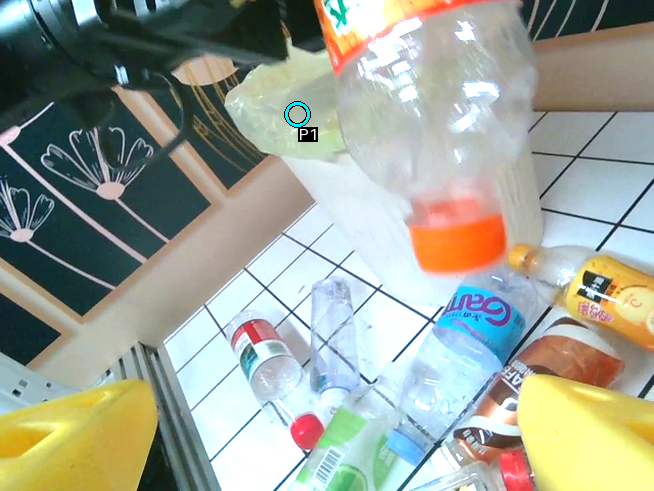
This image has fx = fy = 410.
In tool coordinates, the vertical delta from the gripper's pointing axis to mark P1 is 1.1 in up.
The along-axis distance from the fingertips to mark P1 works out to 9.8 in.
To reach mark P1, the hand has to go left.
